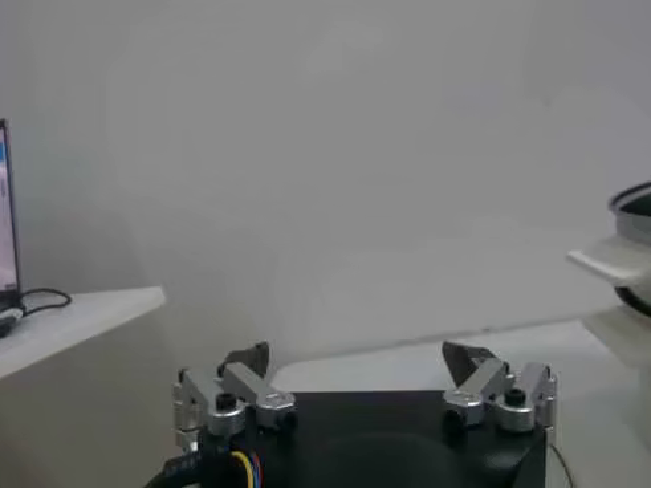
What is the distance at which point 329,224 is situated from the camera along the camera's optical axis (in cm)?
70.7

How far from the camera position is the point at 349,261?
0.712 metres

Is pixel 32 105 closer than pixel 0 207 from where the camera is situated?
No

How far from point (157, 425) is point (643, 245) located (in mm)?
843

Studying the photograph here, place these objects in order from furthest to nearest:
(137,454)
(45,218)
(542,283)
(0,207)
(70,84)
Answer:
1. (137,454)
2. (45,218)
3. (70,84)
4. (542,283)
5. (0,207)

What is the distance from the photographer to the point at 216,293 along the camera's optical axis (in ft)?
2.509

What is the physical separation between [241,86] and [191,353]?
18.56 inches

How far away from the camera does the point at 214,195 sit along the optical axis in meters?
0.734

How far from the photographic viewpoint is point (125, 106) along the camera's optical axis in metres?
0.736

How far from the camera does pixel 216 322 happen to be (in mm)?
775

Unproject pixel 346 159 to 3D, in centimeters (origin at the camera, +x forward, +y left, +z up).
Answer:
(68.4, -3.3, 13.1)

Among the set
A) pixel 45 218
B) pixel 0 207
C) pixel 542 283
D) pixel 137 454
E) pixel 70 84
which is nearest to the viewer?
pixel 0 207

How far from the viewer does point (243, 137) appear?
27.86 inches

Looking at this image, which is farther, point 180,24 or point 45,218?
point 45,218

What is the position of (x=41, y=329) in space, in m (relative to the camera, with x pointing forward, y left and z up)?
(0.422, 0.275, -0.083)

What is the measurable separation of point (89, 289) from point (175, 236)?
207 millimetres

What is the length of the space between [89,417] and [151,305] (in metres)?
0.552

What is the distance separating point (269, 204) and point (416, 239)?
0.799ft

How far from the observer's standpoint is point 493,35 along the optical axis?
61.9 cm

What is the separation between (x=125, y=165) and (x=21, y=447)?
0.653m

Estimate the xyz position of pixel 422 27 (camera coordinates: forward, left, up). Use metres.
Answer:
(0.634, -0.140, 0.313)

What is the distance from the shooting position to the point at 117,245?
78.4 cm

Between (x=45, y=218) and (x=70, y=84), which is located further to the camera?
(x=45, y=218)
